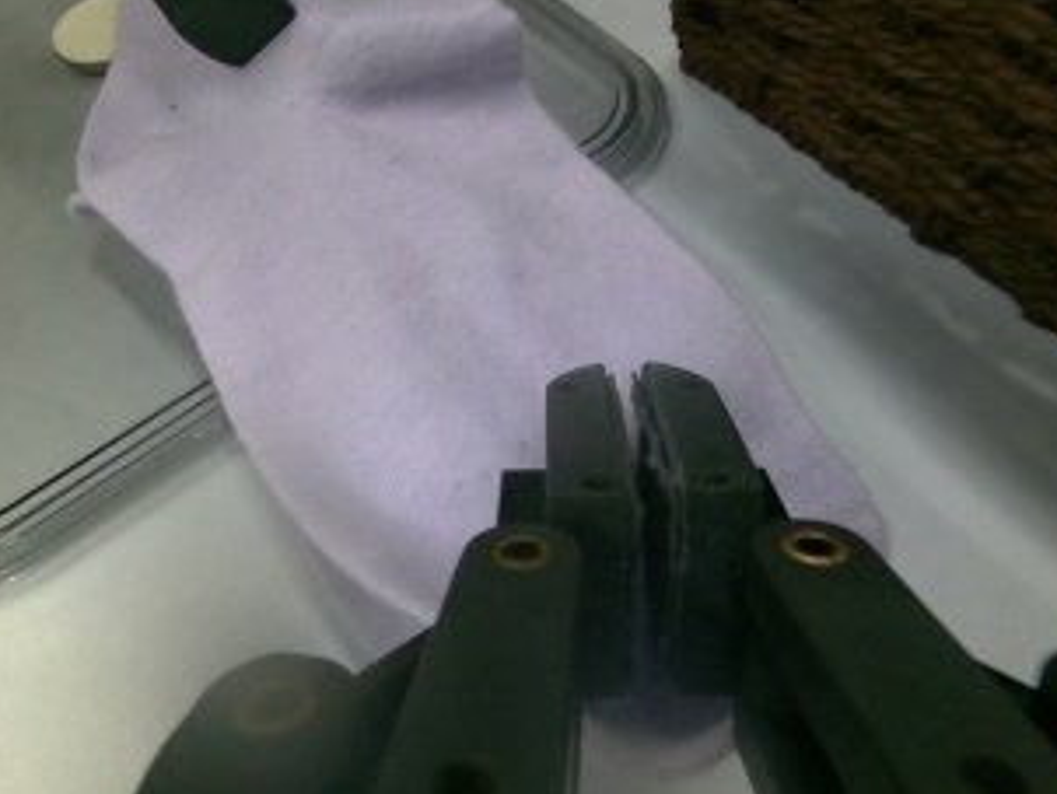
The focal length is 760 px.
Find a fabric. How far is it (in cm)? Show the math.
Location: (407, 253)
Edges: (240, 437), (617, 188)
Span in the image = sqrt((617 - 240)**2 + (437 - 188)**2) = 452 px
Actual span ~ 7.5 cm
Distance from the camera = focal length * actual span / span in the image = 760 * 7.5 / 452 = 12.6 cm
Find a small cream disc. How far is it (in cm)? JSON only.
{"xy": [82, 40], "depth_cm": 22.3}
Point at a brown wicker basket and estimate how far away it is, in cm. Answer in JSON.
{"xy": [1051, 106], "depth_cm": 12.6}
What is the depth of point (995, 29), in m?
0.126
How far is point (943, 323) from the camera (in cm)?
15.3
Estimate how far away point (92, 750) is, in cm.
12.8
